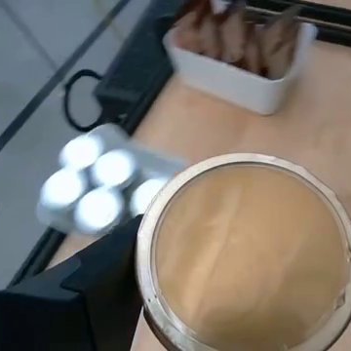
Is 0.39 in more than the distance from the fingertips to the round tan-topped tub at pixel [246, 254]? No.
